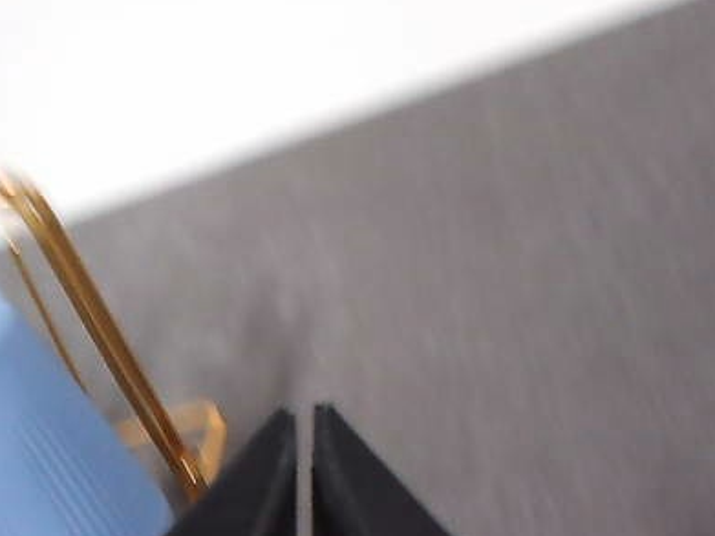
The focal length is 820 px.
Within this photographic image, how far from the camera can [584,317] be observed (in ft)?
1.33

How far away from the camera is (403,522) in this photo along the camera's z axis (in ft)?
0.29

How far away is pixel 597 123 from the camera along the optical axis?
1.865 feet

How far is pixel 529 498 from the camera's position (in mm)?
328

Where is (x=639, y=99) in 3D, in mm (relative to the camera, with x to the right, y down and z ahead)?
(191, -115, 575)

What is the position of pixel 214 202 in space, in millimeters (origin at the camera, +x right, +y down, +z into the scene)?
(-122, -56, 695)

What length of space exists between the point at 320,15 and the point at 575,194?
31.0 cm

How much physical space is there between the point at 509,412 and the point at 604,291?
0.09 m

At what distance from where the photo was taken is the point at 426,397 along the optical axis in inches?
15.59

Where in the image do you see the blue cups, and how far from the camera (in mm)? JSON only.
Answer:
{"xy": [2, 476], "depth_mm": 274}

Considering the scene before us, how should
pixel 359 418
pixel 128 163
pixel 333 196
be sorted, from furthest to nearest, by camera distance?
1. pixel 128 163
2. pixel 333 196
3. pixel 359 418

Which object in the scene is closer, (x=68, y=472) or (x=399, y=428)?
(x=68, y=472)

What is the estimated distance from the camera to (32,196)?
1.045 feet

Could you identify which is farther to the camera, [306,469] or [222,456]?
[222,456]

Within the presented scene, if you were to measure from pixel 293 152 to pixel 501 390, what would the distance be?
39.5cm

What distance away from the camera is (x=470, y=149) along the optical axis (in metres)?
0.60

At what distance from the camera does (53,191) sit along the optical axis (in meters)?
0.78

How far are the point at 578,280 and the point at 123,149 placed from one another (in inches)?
18.99
